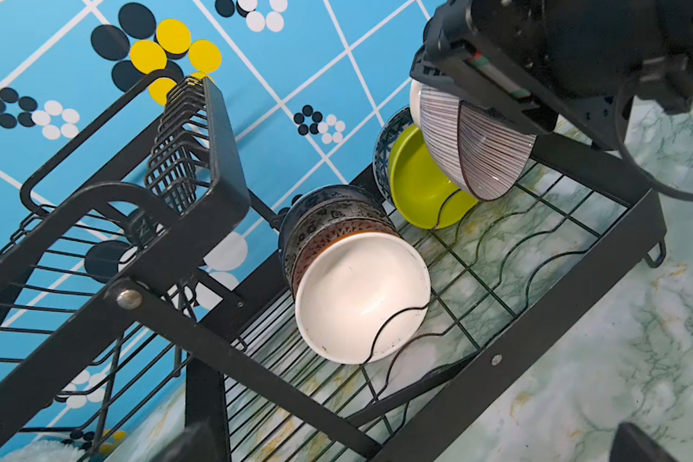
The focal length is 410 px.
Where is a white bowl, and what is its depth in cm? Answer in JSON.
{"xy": [366, 279], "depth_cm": 38.9}
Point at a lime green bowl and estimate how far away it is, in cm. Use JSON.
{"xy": [422, 188], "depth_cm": 44.4}
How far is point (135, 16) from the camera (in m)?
0.419
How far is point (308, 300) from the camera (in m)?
0.351
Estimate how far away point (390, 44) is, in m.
0.556
